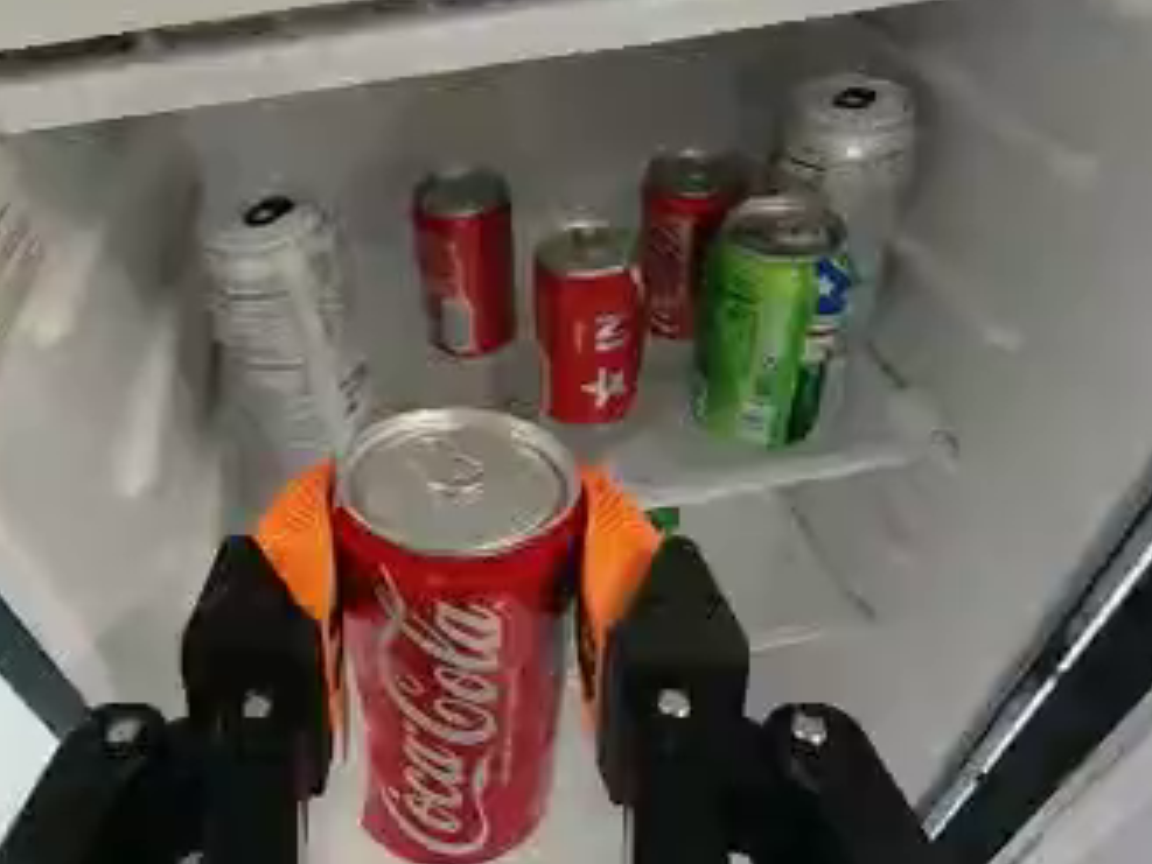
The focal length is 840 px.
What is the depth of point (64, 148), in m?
0.321
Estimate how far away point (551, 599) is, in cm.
17.6
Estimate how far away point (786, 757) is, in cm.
12.1
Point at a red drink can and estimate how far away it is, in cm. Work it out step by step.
Position in the image: (586, 278)
Opposite edges: (582, 221), (596, 420)
Size in the image = √((596 − 582)² + (420 − 221)²) = 199 px
Physical size ≈ 10.6 cm
Depth = focal length × physical size ÷ size in the image = 840 × 10.6 ÷ 199 = 44.7 cm
